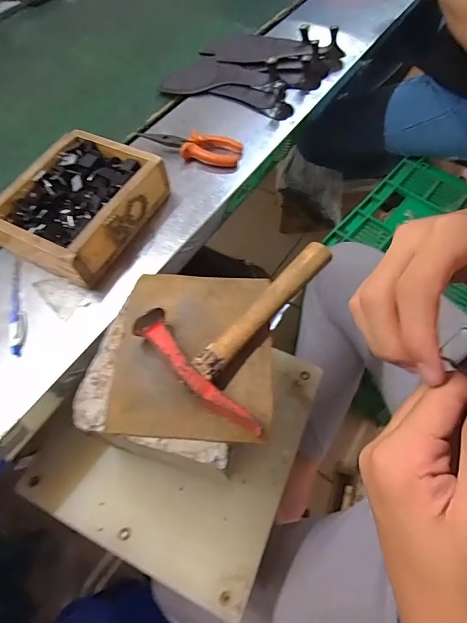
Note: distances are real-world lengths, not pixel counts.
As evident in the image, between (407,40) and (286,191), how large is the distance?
50.6 cm

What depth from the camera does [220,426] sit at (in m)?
0.351

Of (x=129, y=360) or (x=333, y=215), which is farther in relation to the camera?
(x=333, y=215)

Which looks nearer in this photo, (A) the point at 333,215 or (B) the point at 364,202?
(B) the point at 364,202

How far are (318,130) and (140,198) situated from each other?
1.816 ft

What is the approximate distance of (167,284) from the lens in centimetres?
41.8

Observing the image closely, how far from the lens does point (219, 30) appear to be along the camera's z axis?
2.371 ft

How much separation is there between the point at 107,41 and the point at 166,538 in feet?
2.794

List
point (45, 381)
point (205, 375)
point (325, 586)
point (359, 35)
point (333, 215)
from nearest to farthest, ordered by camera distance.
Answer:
point (205, 375)
point (45, 381)
point (325, 586)
point (359, 35)
point (333, 215)

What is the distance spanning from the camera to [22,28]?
786mm

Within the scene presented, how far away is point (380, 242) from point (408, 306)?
1.962 ft

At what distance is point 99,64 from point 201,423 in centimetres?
68.9

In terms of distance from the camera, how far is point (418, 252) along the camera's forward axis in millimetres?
199

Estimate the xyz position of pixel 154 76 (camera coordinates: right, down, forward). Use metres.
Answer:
(-0.149, -0.444, 0.687)

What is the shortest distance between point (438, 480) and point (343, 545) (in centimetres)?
37.5

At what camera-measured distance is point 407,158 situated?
0.801m

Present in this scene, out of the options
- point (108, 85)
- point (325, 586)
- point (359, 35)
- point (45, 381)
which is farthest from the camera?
point (359, 35)

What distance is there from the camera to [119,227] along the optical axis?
45.4 centimetres

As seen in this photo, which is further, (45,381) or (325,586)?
(325,586)

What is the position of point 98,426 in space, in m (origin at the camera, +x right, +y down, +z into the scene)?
(-0.122, 0.101, 0.362)

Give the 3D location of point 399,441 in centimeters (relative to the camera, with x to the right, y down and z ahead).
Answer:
(7.4, 5.7, 18.0)

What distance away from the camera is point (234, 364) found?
0.371 m

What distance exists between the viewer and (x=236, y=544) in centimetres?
44.6
